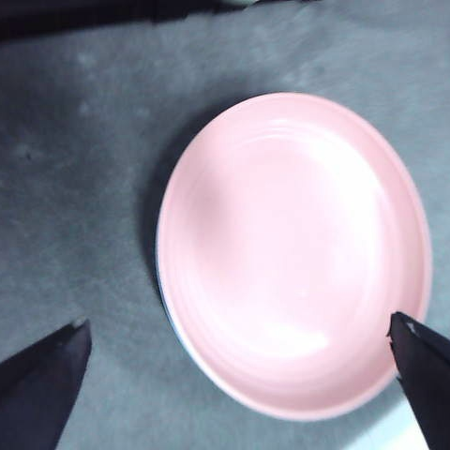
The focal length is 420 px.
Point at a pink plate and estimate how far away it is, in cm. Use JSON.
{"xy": [294, 252], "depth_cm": 28.9}
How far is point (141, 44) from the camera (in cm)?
27.6
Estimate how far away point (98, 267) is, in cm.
24.7
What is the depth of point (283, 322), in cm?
27.9
